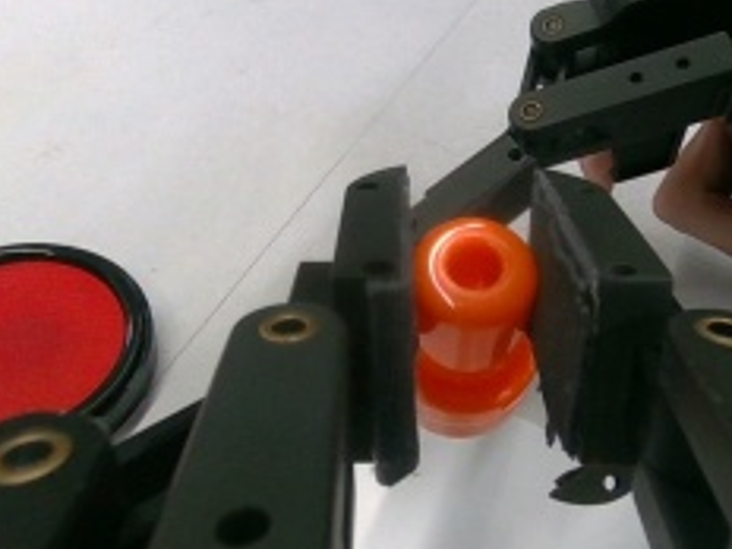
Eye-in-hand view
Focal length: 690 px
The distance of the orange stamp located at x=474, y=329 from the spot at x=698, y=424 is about 4.0 centimeters.
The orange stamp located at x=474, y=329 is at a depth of 10.1 centimeters.
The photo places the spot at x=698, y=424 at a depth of 6.6 centimeters.
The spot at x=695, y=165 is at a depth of 19.6 centimeters.
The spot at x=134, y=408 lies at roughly 19.0 centimeters from the camera.
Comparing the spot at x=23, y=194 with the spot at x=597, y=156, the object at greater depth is the spot at x=23, y=194.
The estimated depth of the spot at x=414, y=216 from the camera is 15.0 centimeters.
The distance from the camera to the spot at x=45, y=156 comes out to 24.9 centimeters.
